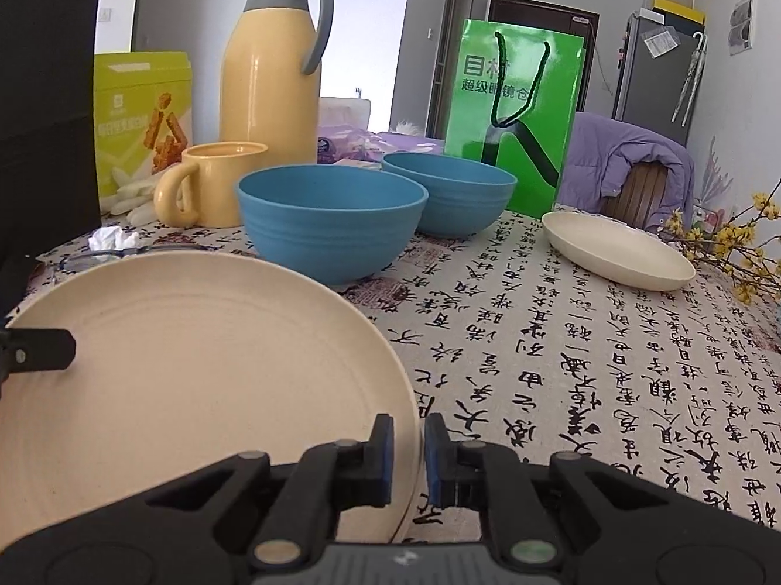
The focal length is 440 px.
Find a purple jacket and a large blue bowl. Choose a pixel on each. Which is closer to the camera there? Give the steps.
Purple jacket: at (606, 148), depth ≈ 108.1 cm
Large blue bowl: at (336, 225), depth ≈ 26.7 cm
Depths: 26.7 < 108.1
Closer: large blue bowl
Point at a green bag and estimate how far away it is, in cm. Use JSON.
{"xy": [518, 77], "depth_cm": 51.2}
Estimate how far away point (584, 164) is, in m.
1.102
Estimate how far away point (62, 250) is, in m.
0.331
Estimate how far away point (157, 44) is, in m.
2.893
